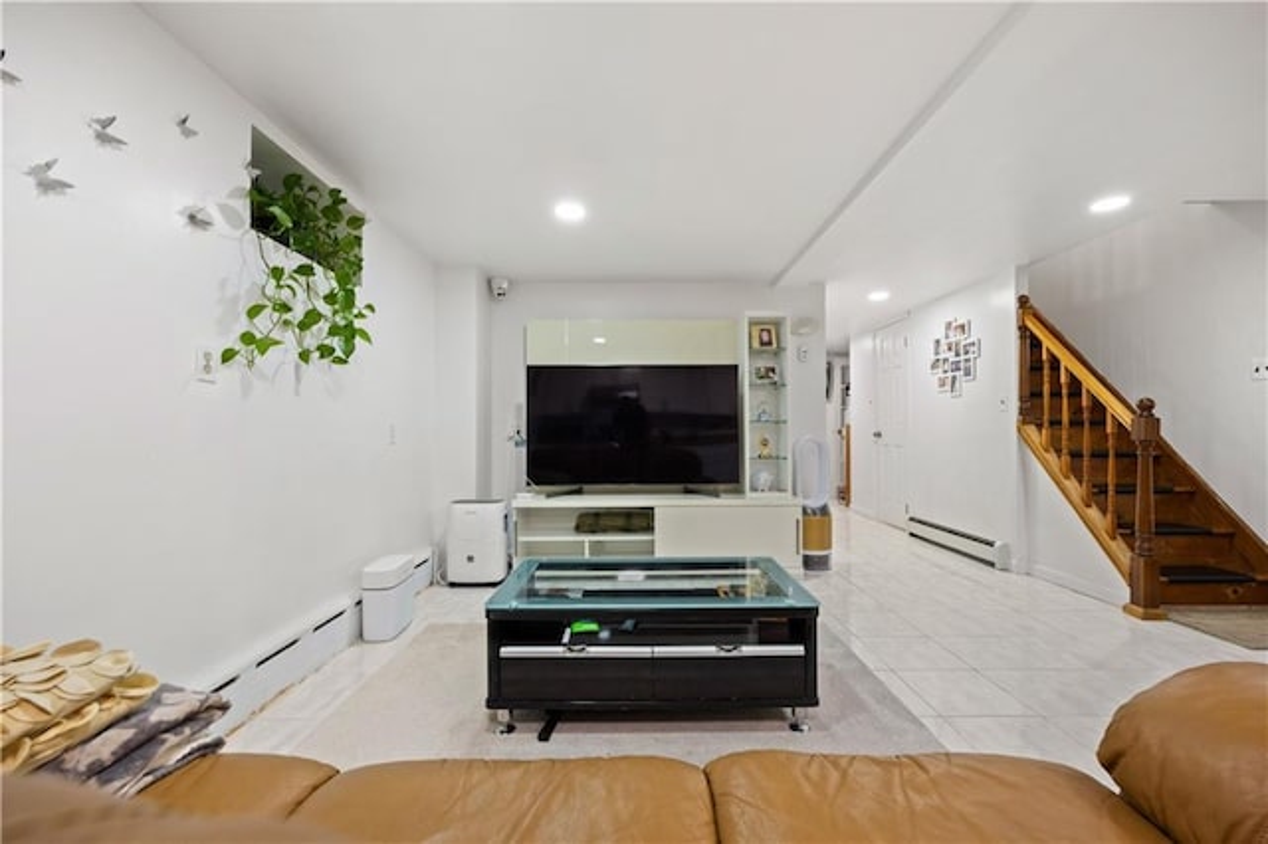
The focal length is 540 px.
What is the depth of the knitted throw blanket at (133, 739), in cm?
92.4
